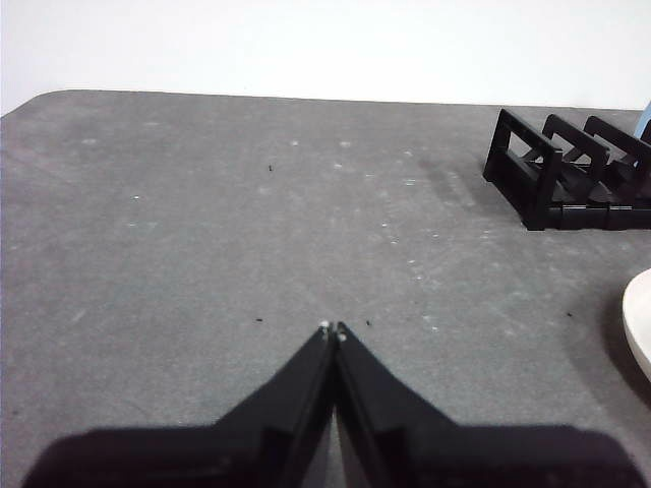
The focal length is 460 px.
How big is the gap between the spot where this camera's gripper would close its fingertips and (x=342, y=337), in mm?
15

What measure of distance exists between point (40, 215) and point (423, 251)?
13.02 inches

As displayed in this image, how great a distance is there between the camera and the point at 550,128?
0.488m

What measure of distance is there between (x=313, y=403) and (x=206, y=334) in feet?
0.717

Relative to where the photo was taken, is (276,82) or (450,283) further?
(276,82)

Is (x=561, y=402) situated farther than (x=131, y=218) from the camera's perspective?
No

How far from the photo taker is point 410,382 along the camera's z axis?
274 millimetres

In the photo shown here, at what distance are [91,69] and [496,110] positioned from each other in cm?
63.0

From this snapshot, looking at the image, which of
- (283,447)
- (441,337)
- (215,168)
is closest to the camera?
(283,447)

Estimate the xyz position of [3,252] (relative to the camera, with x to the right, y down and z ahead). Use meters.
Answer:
(-0.250, 0.006, 0.352)

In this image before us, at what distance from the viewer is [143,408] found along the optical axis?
0.811 feet

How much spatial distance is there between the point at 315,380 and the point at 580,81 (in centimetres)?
86.4

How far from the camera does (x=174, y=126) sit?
599 mm

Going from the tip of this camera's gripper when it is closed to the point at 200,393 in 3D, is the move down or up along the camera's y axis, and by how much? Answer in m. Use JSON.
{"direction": "down", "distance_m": 0.056}

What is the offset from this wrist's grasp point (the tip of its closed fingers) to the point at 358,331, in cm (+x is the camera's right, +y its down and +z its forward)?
(1.7, 3.1, 17.3)

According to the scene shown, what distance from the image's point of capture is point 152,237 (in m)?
0.382

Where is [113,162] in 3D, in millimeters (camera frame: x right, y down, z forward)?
(-235, -88, 497)

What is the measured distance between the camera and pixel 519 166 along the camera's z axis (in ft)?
1.520

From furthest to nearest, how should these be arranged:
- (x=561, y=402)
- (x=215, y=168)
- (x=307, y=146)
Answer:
(x=307, y=146) → (x=215, y=168) → (x=561, y=402)

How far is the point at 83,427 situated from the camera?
0.236m

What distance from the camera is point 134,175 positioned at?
0.474 m

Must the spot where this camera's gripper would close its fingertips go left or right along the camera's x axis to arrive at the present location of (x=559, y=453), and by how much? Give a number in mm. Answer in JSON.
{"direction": "right", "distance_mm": 26}

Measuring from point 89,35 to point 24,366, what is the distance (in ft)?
1.887

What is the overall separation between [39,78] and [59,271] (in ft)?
1.654

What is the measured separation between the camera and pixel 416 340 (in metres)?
0.303

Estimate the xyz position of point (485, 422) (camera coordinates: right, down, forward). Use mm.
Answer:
(84, 97, 254)

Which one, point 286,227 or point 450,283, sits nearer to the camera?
point 450,283
